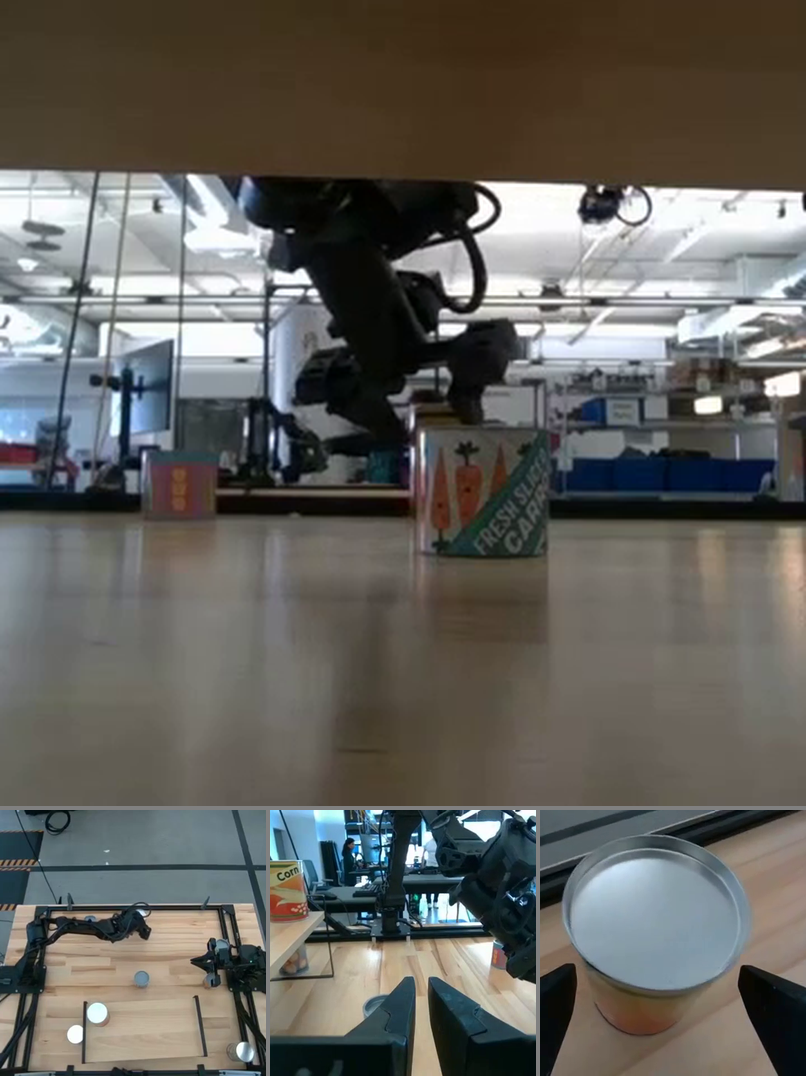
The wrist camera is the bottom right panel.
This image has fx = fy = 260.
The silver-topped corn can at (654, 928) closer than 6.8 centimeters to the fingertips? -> yes
